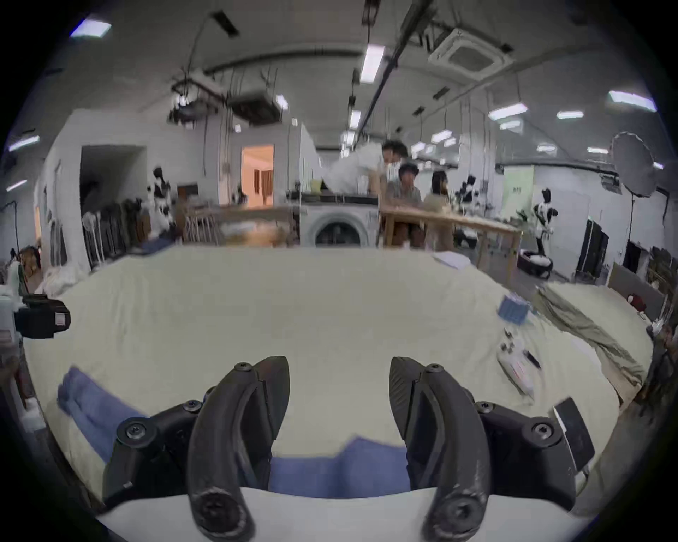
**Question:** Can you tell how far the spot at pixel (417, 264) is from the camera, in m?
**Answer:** 0.832

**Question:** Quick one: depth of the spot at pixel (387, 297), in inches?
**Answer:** 21.7

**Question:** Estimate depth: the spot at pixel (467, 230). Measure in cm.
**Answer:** 372.3

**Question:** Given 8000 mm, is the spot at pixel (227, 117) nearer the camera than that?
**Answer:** Yes

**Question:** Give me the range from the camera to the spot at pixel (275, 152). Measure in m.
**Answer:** 5.365

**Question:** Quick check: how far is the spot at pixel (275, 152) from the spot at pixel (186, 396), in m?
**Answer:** 6.694

